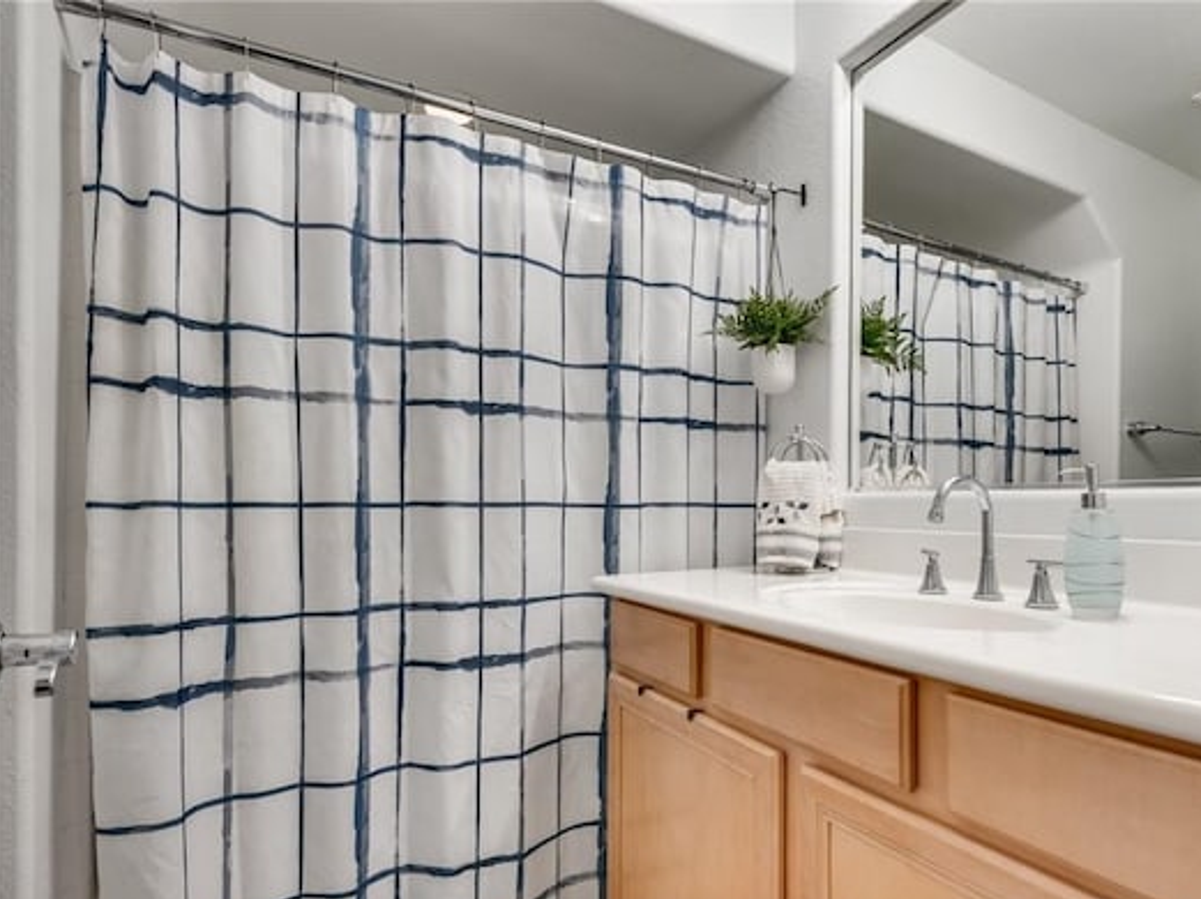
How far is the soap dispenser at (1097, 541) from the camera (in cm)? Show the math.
Opposite edges: (1093, 466), (1093, 619)
Actual size ≈ 21.8 cm
Size in the image = 619 - 466 = 153 px
Focal length ≈ 710 px
Distance from the camera = focal length * actual size / size in the image = 710 * 21.8 / 153 = 101.2 cm
